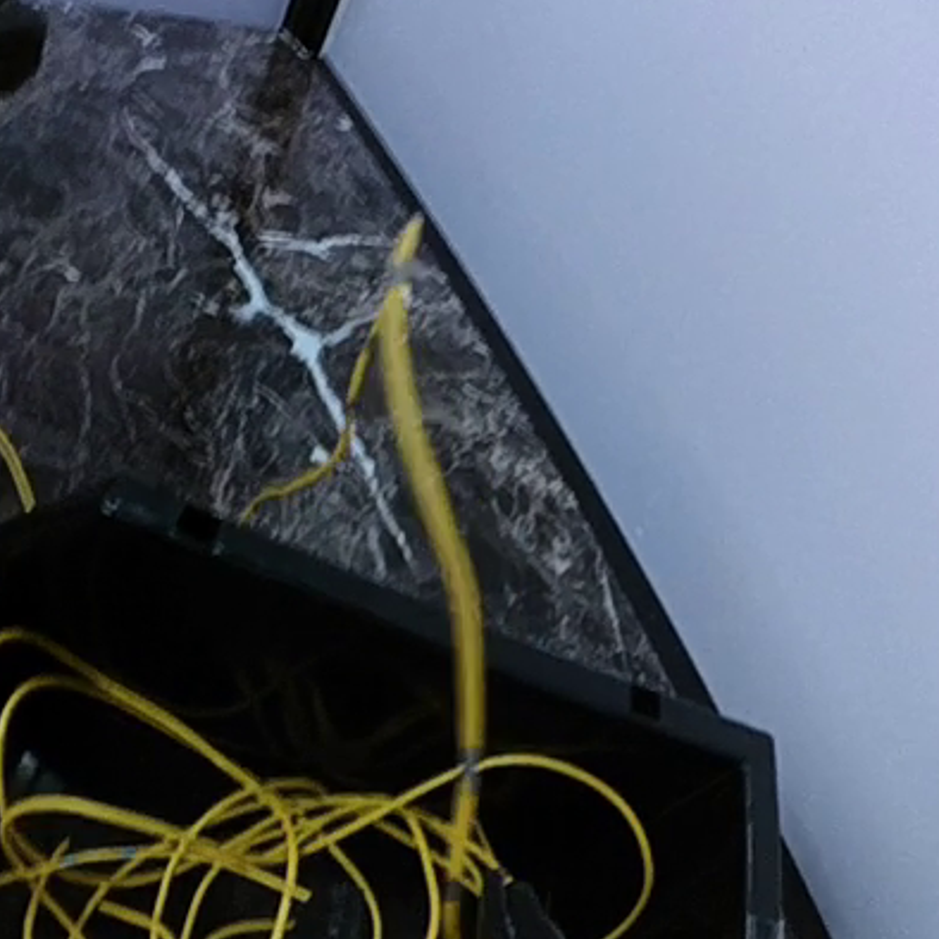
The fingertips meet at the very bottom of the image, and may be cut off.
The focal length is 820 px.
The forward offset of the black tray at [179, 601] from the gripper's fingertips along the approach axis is 0.062 meters.
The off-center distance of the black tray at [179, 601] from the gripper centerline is 0.045 meters left.
